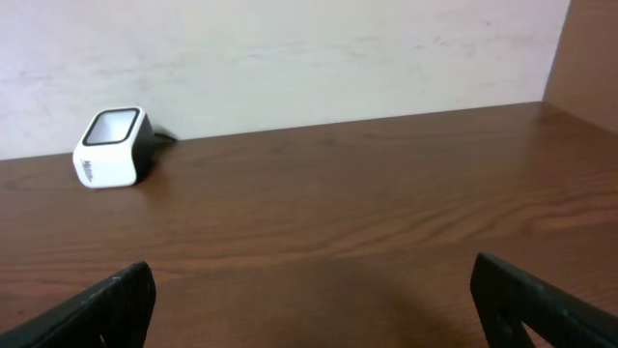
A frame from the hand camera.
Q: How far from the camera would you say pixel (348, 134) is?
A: 56.4cm.
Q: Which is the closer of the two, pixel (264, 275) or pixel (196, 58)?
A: Pixel (264, 275).
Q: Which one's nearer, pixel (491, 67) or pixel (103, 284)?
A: Pixel (103, 284).
